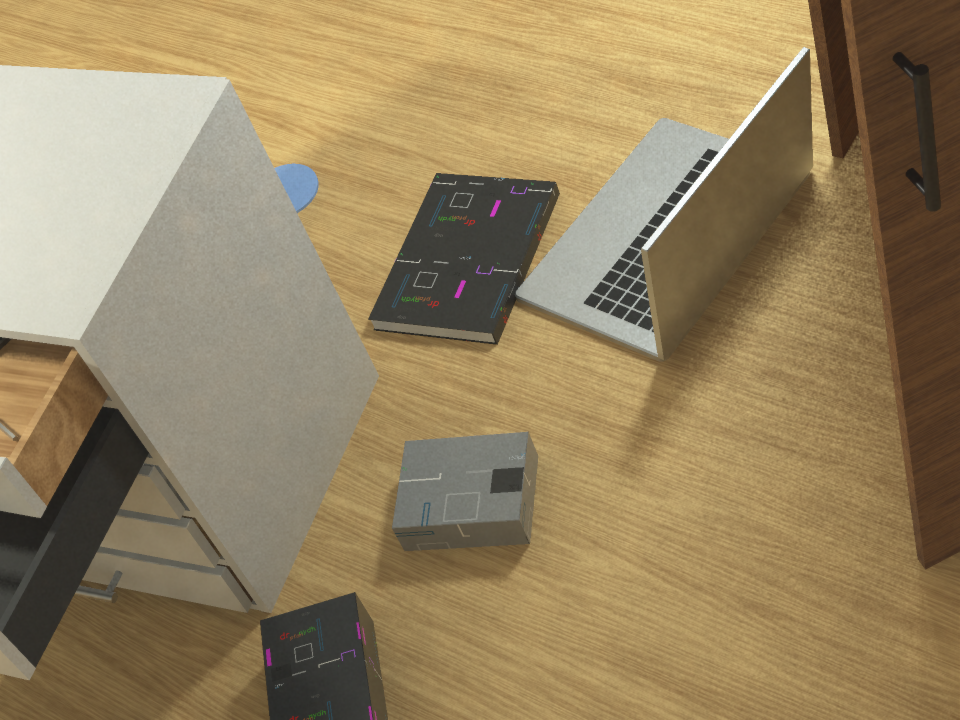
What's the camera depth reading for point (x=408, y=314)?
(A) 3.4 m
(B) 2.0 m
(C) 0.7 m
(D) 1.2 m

(B) 2.0 m

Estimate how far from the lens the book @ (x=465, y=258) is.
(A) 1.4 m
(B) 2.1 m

(B) 2.1 m

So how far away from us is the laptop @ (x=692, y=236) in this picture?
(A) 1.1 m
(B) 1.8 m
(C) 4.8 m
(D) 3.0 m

(B) 1.8 m

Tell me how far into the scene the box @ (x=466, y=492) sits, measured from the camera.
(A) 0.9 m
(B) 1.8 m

(B) 1.8 m

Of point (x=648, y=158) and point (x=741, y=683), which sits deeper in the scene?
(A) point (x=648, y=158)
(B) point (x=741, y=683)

(A) point (x=648, y=158)

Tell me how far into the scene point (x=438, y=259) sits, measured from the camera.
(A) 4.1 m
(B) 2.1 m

(B) 2.1 m

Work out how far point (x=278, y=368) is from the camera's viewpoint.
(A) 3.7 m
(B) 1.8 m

(B) 1.8 m

